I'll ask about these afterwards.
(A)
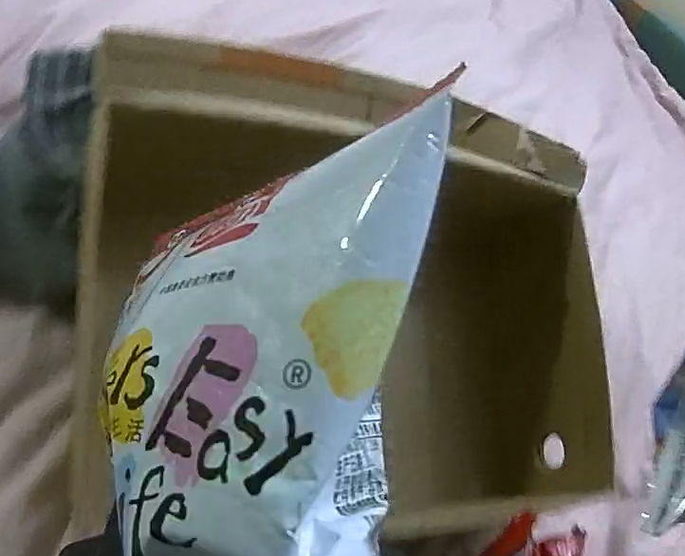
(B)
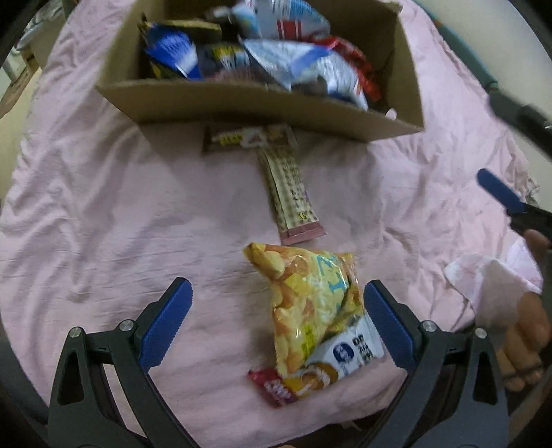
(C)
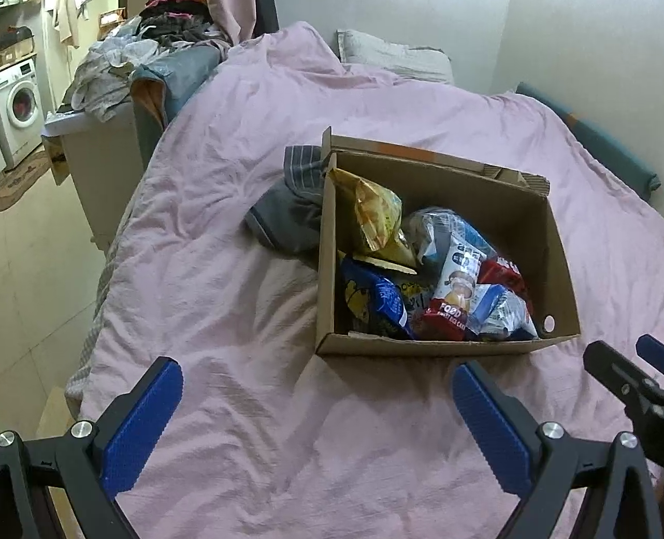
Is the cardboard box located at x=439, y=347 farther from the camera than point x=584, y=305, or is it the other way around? Point x=584, y=305
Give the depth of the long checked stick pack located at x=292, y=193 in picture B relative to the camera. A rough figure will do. 7 inches
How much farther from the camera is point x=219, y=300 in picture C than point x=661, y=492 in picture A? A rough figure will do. 6 inches
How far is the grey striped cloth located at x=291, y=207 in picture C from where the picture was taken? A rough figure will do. 16 inches
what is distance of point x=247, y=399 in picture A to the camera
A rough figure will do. 3 inches
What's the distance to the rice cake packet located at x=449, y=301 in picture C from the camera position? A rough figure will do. 10 inches
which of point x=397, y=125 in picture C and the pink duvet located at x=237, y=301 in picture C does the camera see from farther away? Point x=397, y=125 in picture C
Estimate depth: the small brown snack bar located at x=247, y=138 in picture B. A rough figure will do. 7 inches
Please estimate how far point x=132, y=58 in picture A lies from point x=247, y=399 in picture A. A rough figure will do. 15 inches
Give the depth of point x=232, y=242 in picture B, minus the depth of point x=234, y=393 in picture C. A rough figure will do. -4 inches
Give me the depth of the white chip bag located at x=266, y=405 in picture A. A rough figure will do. 3 inches
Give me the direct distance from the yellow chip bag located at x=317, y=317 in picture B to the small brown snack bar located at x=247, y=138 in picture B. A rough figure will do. 6 inches
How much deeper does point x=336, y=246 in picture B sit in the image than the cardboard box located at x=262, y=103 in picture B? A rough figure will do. 2 inches
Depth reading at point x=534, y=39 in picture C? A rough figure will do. 43 inches
